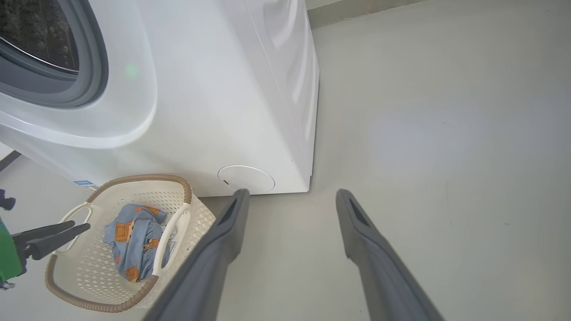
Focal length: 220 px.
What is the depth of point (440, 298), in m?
0.295
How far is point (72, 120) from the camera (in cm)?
35.3
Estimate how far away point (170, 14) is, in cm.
18.9
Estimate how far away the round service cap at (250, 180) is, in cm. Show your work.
Physical size ≈ 10.8 cm
Endpoints: (218, 172), (274, 186)
Size in pixels = √((274 − 218)² + (186 − 172)²) = 58 px
Distance from the camera = focal length × physical size ÷ size in pixels = 220 × 10.8 ÷ 58 = 41.0 cm
